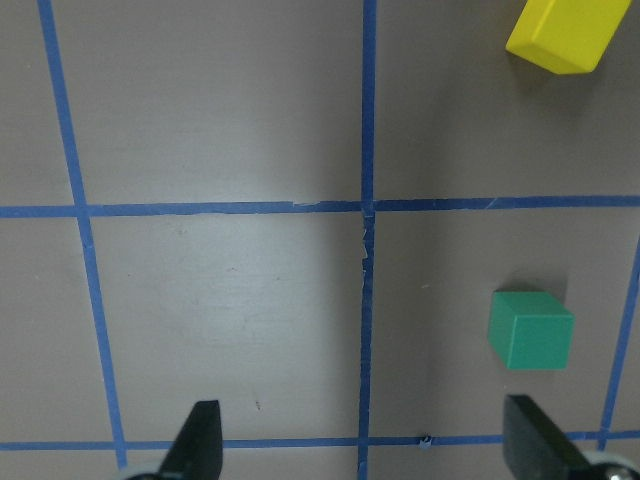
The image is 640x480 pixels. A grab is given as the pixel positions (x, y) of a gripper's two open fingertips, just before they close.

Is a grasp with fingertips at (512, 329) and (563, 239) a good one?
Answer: No

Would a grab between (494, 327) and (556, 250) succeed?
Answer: No

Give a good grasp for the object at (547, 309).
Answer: [[501, 367], [542, 280]]

